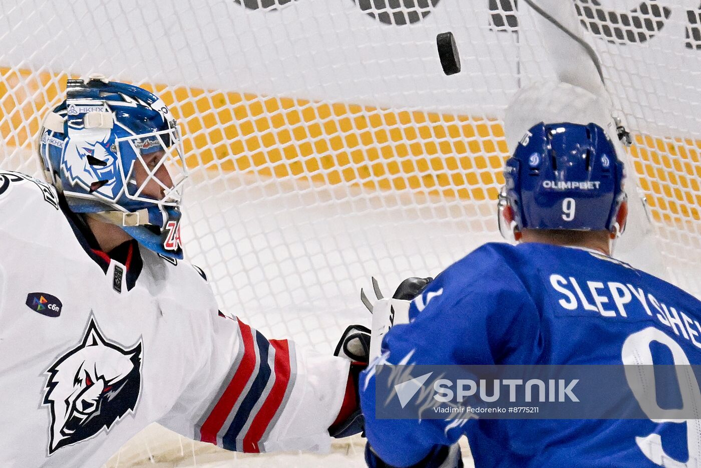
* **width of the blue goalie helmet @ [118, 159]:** 0.22 m
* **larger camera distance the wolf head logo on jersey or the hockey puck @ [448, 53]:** the hockey puck
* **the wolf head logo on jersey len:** 0.23 m
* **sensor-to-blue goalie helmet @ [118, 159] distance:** 1.96 m
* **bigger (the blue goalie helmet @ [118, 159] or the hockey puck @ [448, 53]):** the blue goalie helmet
